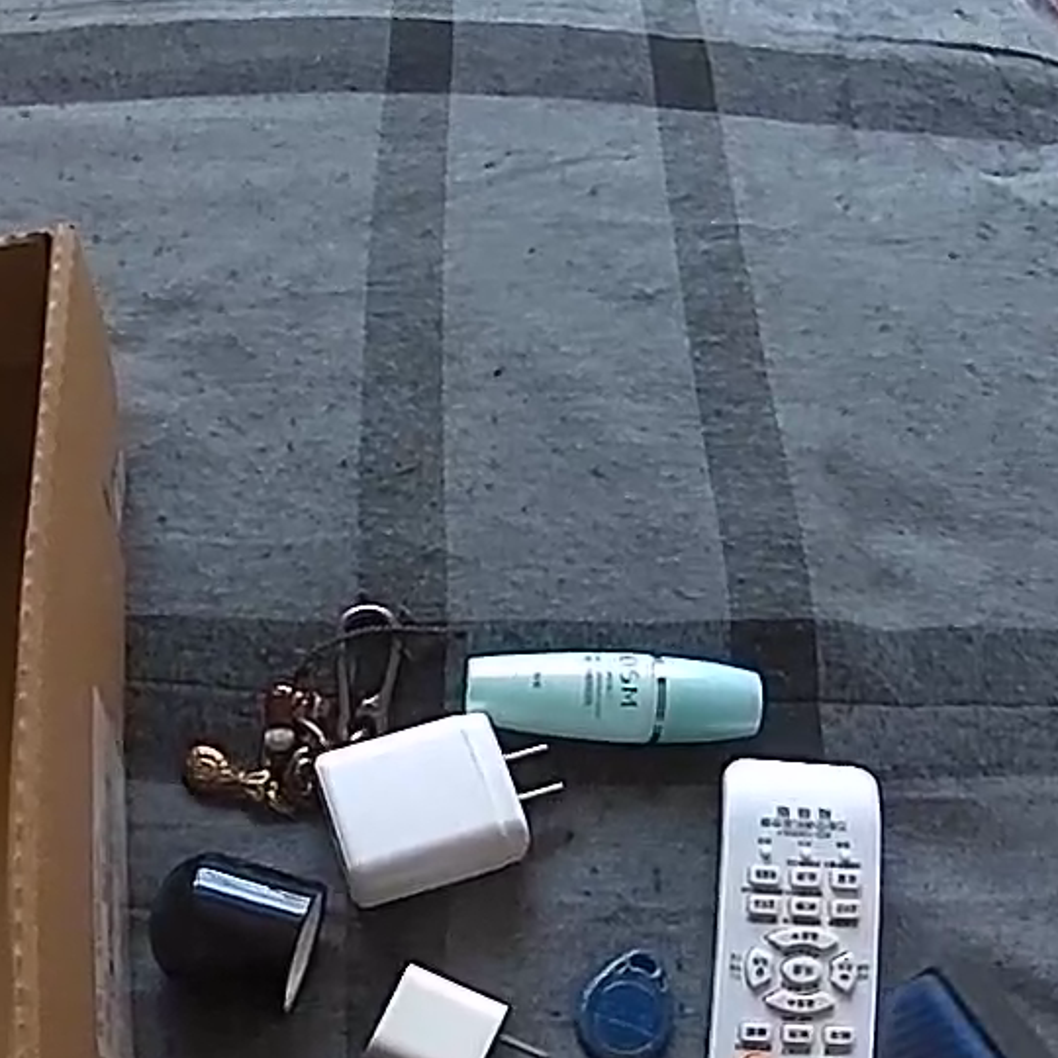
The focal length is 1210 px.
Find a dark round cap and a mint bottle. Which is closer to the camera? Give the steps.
Dark round cap: pixel (236, 925), depth ≈ 30.0 cm
Mint bottle: pixel (612, 692), depth ≈ 34.3 cm
Comparison: 30.0 < 34.3
Closer to the camera: dark round cap
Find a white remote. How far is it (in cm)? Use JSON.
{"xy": [786, 994], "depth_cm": 30.8}
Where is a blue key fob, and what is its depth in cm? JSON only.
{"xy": [627, 1009], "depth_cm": 31.9}
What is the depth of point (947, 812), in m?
0.342
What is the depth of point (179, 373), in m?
0.412
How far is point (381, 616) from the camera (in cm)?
37.2
